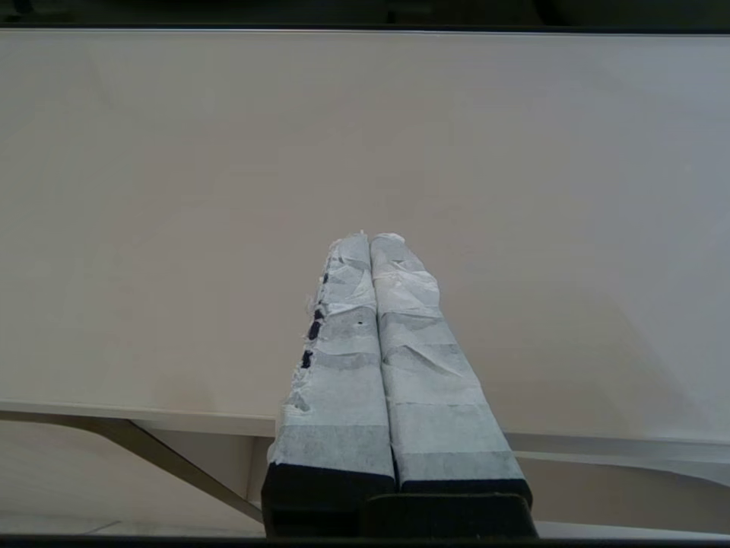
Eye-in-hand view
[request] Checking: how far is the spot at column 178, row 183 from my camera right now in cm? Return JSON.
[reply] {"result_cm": 28.2}
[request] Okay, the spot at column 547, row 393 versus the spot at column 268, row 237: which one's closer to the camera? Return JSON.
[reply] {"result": "spot at column 547, row 393"}
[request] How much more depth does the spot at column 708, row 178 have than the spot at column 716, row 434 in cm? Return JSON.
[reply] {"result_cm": 7.7}
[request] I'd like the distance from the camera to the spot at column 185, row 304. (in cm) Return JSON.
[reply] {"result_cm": 24.1}
